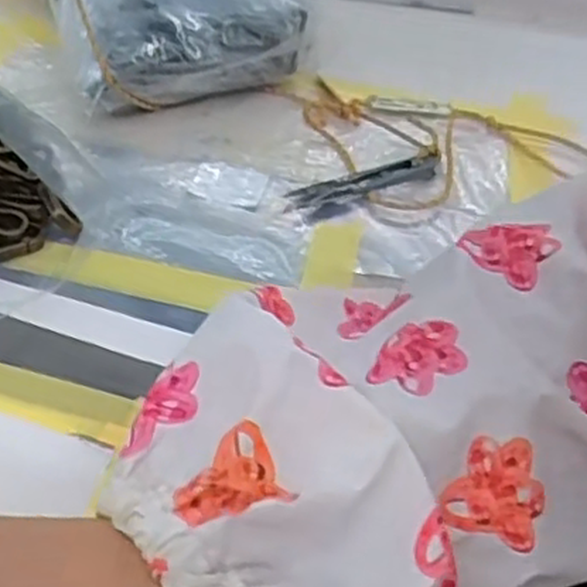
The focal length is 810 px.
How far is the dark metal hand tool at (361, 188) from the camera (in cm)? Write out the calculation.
Opposite edges: (284, 210), (438, 165)
Physical size across the line of sight ≈ 9.1 cm
Size in pixels = √((438 − 284)² + (210 − 165)²) = 160 px
Distance from the camera = focal length × physical size / size in pixels = 810 × 9.1 / 160 = 46.1 cm
